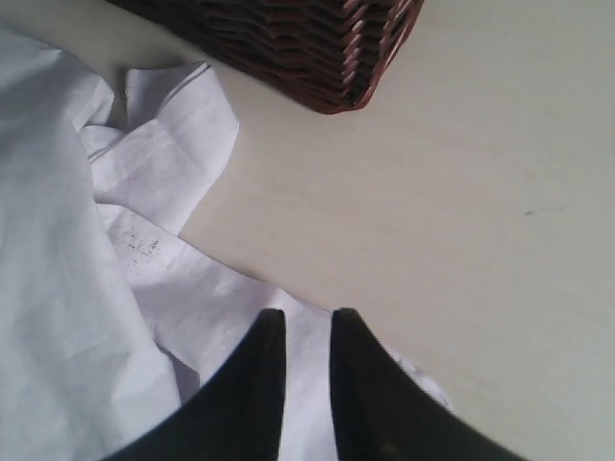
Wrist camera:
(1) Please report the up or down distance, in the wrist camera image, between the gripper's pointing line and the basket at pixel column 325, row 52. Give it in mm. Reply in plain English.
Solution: That's 65 mm up, gripper frame.
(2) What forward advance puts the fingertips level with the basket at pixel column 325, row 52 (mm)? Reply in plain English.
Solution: Still 148 mm.
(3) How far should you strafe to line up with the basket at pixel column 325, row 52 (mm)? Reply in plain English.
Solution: Something like 10 mm right.
